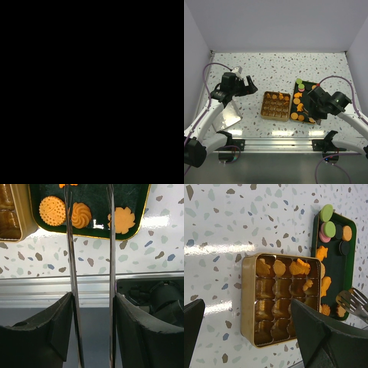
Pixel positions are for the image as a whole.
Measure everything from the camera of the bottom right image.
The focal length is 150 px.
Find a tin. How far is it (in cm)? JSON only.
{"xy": [248, 299], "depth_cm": 28.2}
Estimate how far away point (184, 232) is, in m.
0.263
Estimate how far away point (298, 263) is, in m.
0.316
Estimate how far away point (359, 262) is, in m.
0.533
